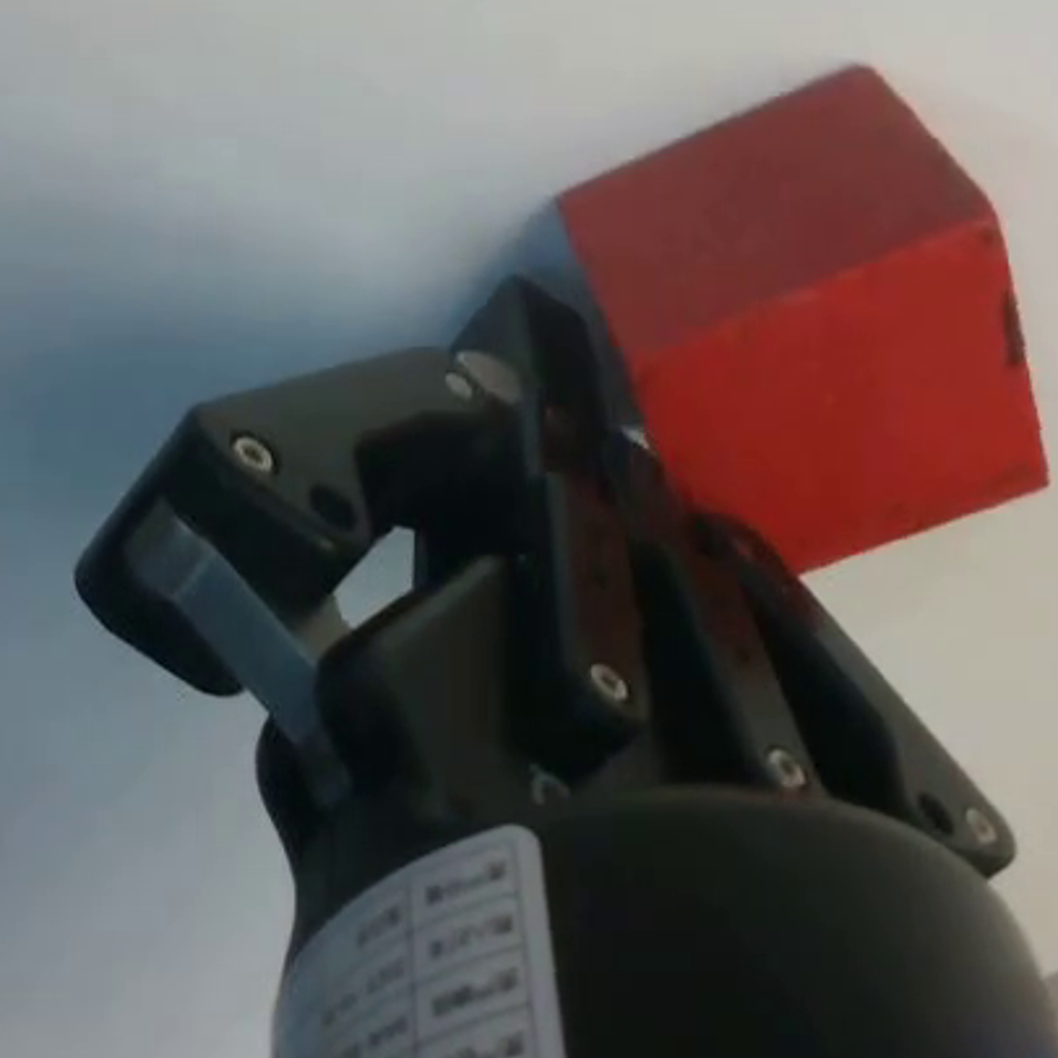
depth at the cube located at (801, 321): 8 in
